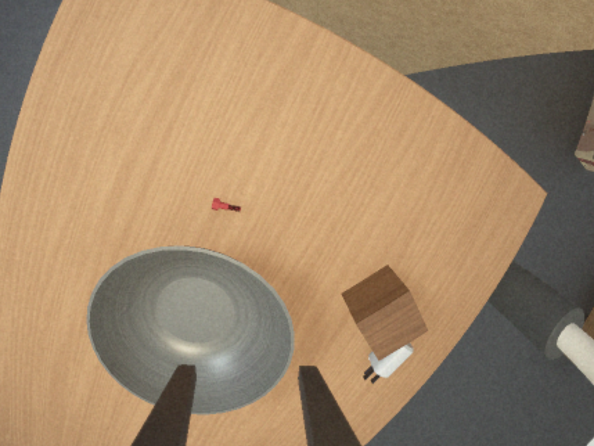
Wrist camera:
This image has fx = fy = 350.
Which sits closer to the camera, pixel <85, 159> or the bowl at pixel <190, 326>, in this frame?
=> That would be pixel <85, 159>.
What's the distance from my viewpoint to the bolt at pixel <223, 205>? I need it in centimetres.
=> Roughly 28.8 cm.
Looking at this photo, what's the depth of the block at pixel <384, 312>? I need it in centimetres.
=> About 28.7 cm from the camera.
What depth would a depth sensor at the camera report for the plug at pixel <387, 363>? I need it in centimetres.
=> Its depth is about 33.4 cm.
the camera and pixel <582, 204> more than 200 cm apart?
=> No.
